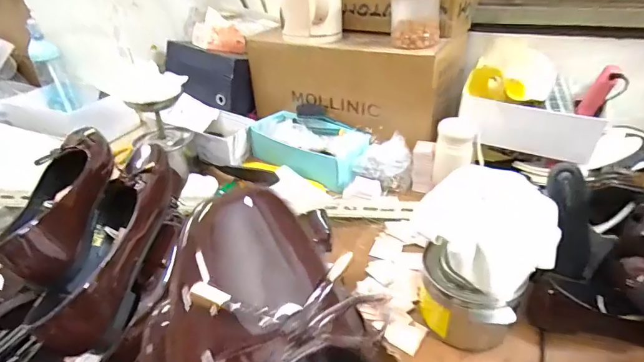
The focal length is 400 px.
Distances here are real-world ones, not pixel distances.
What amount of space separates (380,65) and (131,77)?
0.72 m

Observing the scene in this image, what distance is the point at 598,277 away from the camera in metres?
0.64

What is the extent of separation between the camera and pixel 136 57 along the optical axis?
1149mm

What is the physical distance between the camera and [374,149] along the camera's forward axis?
0.91 metres

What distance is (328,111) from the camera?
100.4cm

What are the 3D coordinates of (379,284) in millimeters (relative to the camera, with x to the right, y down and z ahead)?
(94, 172, 664)

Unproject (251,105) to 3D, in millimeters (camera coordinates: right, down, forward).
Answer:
(-200, -216, 1144)

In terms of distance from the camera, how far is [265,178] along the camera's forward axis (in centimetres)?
88.8

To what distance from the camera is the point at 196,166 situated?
1028 millimetres

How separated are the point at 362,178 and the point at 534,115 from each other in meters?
0.36

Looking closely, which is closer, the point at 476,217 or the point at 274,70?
the point at 476,217

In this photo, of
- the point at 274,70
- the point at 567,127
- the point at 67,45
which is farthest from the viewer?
the point at 67,45

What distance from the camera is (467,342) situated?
565 millimetres

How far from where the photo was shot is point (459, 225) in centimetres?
46.4

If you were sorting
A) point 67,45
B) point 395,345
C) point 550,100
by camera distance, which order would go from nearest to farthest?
point 395,345 → point 550,100 → point 67,45

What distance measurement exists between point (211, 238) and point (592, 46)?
3.382 ft

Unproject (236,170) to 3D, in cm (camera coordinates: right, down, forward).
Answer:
(-19.4, -2.3, 90.7)

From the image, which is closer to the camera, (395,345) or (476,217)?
(476,217)

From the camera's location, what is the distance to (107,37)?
1.11m

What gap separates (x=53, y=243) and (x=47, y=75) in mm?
1079

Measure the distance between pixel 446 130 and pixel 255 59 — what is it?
548 mm

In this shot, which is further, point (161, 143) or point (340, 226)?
point (161, 143)

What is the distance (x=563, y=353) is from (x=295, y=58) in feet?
2.83
